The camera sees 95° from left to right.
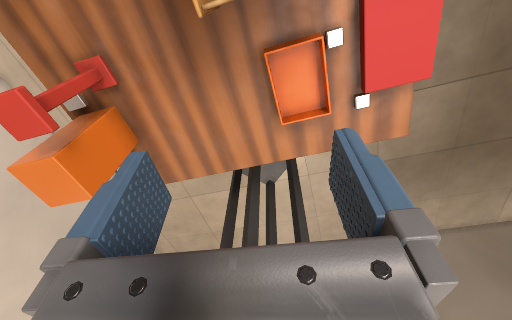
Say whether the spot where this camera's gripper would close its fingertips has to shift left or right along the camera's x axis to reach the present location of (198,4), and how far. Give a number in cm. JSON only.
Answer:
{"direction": "left", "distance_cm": 3.9}

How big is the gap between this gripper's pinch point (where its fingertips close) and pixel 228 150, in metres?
0.267

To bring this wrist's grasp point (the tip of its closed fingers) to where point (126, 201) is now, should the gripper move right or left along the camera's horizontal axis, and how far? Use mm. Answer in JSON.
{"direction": "left", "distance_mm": 48}

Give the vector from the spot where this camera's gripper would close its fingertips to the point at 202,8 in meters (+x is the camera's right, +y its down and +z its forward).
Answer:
(-0.036, -0.126, 0.060)

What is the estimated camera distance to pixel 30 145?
1.222 meters

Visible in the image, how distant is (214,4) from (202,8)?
10 millimetres

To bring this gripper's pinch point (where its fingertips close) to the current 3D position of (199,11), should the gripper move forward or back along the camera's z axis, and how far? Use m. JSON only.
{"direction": "forward", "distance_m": 0.058}

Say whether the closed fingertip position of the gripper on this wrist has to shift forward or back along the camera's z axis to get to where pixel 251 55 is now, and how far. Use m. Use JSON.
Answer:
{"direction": "forward", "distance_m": 0.173}

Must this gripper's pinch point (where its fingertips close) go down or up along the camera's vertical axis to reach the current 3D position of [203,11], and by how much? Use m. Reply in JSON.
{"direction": "up", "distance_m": 0.127}

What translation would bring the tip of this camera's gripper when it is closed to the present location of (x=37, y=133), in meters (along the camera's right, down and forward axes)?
(-0.202, -0.029, 0.096)

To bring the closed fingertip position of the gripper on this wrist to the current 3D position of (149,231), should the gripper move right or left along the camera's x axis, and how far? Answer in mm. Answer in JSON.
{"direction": "left", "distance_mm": 46}

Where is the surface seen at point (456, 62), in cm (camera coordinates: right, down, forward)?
(88.3, -43.0, 104.5)

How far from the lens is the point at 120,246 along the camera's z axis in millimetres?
95

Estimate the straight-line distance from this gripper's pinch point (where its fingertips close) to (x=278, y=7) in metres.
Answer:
0.230

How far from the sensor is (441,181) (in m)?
1.456

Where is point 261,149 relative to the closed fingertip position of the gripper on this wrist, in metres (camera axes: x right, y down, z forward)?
(0.016, -0.021, 0.260)

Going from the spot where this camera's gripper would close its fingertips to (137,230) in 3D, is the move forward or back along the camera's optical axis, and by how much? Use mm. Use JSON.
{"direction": "back", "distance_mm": 25}

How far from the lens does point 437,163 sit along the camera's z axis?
1.376m
